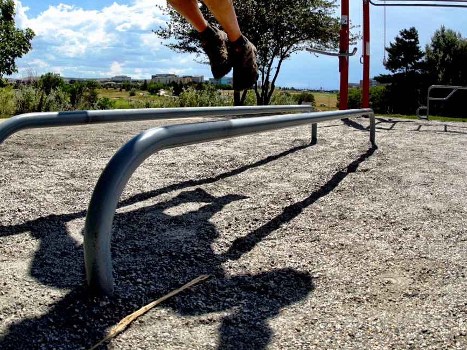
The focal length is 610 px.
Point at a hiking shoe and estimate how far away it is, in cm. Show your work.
Position in the image: (216, 50)
Endpoints: (208, 25), (223, 77)
Size in pixels = √((223 − 208)² + (77 − 25)²) = 54 px
Real size ≈ 29.8 cm
Depth = focal length × real size / size in pixels = 610 × 29.8 / 54 = 336.6 cm
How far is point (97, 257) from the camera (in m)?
1.766
